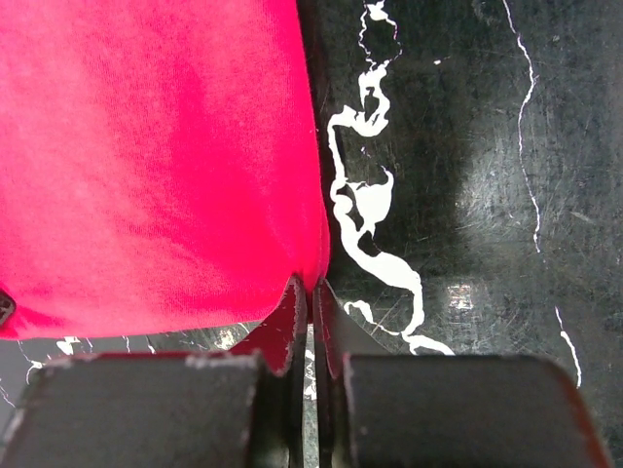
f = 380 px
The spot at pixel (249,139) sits 133 mm from the camera.
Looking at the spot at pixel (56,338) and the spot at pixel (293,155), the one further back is the spot at pixel (56,338).
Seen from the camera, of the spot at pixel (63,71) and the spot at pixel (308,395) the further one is the spot at pixel (63,71).
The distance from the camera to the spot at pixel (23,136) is 149 mm.
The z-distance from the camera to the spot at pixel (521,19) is 109 mm.
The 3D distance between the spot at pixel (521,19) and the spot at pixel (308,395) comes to 118 mm.
